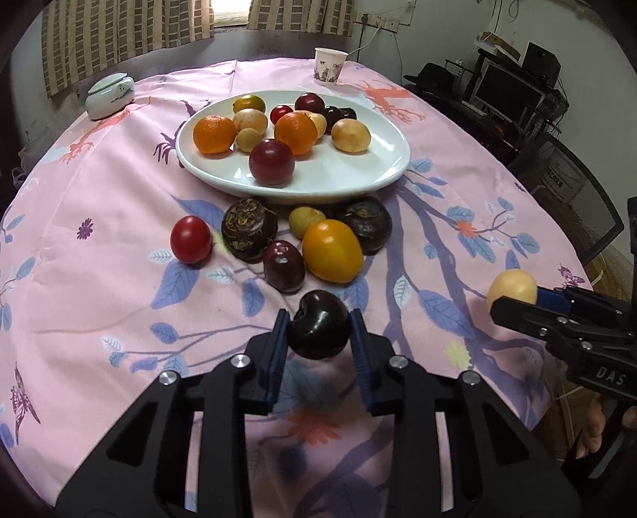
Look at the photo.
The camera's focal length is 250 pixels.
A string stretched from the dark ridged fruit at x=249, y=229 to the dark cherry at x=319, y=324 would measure three inches.
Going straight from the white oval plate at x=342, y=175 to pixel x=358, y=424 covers eight inches.
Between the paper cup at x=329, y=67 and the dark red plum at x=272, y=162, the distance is fifteen inches.
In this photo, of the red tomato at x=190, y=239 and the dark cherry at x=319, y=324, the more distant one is the red tomato.
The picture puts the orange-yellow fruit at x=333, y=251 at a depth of six inches.
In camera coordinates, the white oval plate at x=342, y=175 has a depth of nine inches.
